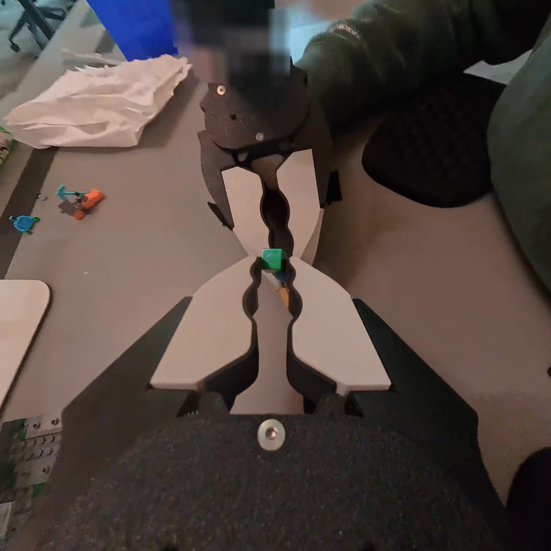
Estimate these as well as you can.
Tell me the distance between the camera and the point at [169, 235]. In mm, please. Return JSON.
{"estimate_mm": 261}
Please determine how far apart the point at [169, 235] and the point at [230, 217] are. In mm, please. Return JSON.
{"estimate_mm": 131}
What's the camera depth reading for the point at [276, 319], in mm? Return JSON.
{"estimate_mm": 207}
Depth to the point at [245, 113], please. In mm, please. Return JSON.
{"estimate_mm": 156}
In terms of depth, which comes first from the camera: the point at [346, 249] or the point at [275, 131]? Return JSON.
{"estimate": "point at [275, 131]"}
